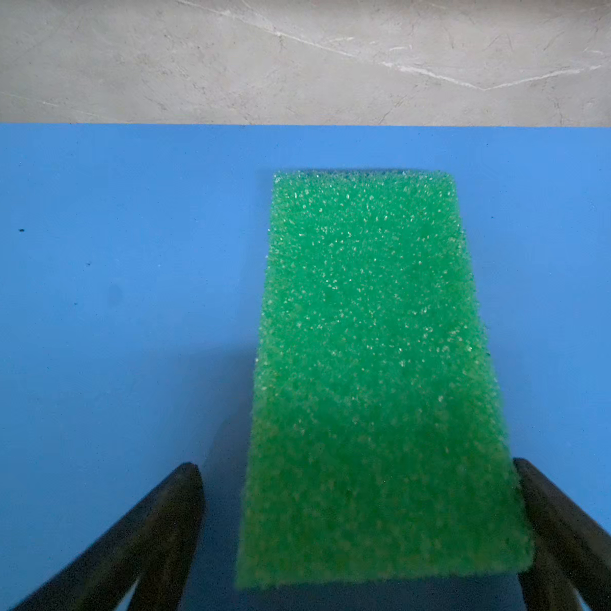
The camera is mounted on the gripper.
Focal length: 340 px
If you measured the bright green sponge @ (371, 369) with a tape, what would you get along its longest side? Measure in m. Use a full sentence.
From one end to the other, the bright green sponge @ (371, 369) is roughly 0.114 meters.
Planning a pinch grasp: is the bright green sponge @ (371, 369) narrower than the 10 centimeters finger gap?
yes
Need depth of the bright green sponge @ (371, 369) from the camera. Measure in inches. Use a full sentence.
From where the picture was taken, the bright green sponge @ (371, 369) is about 3.7 inches away.
